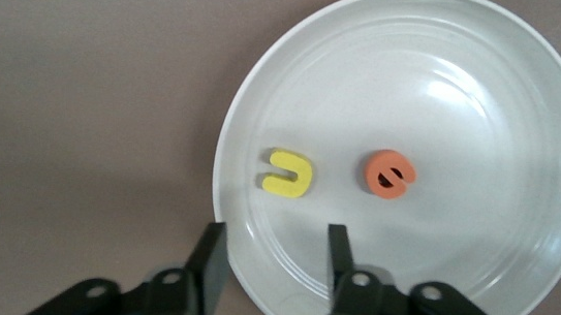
For the fingertips to be even with the beige plate at pixel (509, 112), the arm must advance 5.9 cm.
Laterally, the beige plate at pixel (509, 112) lies away from the gripper tips by 12.3 cm to the right.
